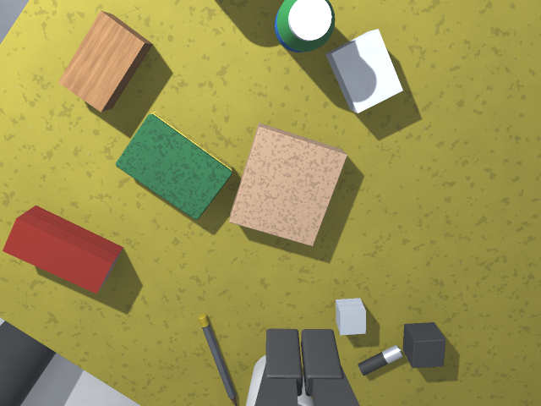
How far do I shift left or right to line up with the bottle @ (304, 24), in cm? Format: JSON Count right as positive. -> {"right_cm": 1.5}
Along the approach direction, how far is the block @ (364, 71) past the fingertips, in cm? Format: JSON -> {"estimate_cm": 28.1}
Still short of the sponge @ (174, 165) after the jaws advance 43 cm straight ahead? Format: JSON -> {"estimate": false}
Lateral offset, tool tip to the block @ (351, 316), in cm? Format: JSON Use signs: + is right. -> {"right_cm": 7.5}
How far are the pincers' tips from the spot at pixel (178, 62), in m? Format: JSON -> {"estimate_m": 0.331}
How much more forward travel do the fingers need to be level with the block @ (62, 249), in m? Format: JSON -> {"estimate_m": 0.261}
